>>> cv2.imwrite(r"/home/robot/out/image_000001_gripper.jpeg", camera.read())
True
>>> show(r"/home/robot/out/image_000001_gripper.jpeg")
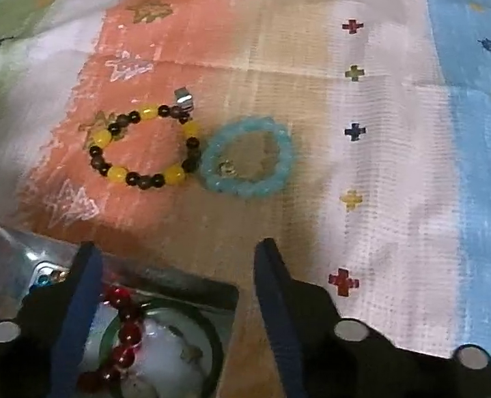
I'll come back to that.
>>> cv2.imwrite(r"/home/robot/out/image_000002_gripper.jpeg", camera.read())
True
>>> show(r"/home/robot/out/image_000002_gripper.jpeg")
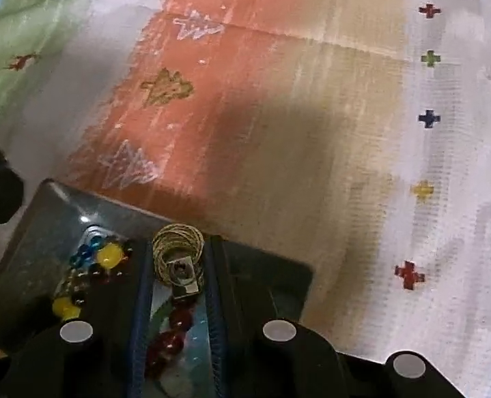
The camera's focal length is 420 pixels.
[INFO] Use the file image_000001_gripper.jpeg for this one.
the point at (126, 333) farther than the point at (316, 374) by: 15.4 cm.
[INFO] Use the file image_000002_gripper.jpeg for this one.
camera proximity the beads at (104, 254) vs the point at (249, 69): The beads at (104, 254).
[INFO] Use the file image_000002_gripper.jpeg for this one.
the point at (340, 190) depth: 25.8 cm.
